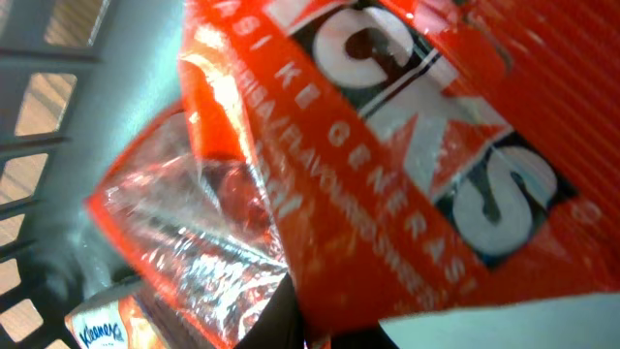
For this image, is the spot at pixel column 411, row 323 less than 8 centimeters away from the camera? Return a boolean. false
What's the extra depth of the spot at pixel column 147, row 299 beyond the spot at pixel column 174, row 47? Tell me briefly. Depth difference is 2.9 centimeters.
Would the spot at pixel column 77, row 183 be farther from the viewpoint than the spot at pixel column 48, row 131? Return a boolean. true
